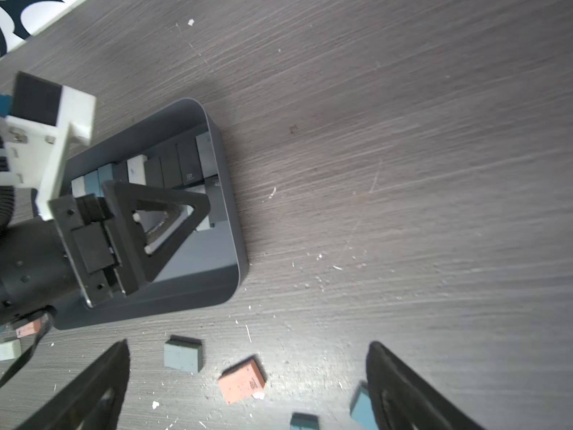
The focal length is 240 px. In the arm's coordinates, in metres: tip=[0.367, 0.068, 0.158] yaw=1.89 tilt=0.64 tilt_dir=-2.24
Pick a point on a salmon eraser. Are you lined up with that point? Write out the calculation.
Salmon eraser: pixel (243, 382)
Where the gripper would land if it went straight down: (313, 280)
Offset right in the image ≈ -0.069 m
Offset up in the image ≈ -0.098 m
Image right, in the arm's axes = (cos(yaw), sin(yaw)) = (cos(1.89), sin(1.89)) = (-0.314, 0.949)
Image up, in the arm's axes = (-sin(yaw), cos(yaw)) = (-0.949, -0.314)
Move = offset right * image right + offset up * image up = -0.069 * (-0.314, 0.949) + (-0.098) * (-0.949, -0.314) = (0.115, -0.035) m
Target = tip + move = (0.367, 0.068) + (0.115, -0.035) = (0.482, 0.033) m
Length of the move = sqrt(0.115^2 + (-0.035)^2) = 0.120 m
Lined up (within 0.02 m)? 0.120 >= 0.02, so no
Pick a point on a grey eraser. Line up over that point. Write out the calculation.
Grey eraser: pixel (183, 353)
Where the gripper would land if it went straight down: (313, 280)
Offset right in the image ≈ -0.144 m
Offset up in the image ≈ -0.085 m
Image right, in the arm's axes = (cos(yaw), sin(yaw)) = (cos(1.89), sin(1.89)) = (-0.314, 0.949)
Image up, in the arm's axes = (-sin(yaw), cos(yaw)) = (-0.949, -0.314)
Move = offset right * image right + offset up * image up = -0.144 * (-0.314, 0.949) + (-0.085) * (-0.949, -0.314) = (0.126, -0.110) m
Target = tip + move = (0.367, 0.068) + (0.126, -0.110) = (0.493, -0.042) m
Length of the move = sqrt(0.126^2 + (-0.110)^2) = 0.167 m
Lined up before the move (within 0.02 m)? 0.167 >= 0.02, so no
